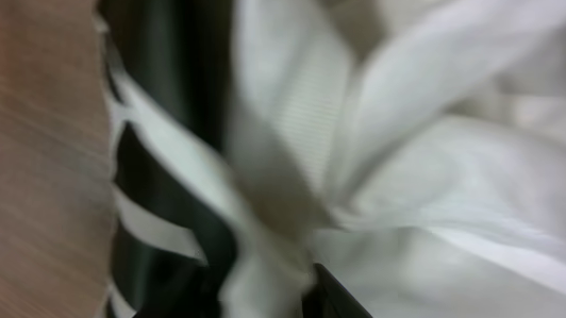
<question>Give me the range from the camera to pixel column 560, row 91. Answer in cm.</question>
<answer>11.5 cm.</answer>
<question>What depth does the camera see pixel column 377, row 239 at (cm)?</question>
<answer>13.9 cm.</answer>
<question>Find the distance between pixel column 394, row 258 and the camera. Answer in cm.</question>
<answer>14.0 cm.</answer>
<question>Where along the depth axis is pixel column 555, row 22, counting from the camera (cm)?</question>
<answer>10.9 cm.</answer>
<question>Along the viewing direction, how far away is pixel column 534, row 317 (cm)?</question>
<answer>13.6 cm.</answer>
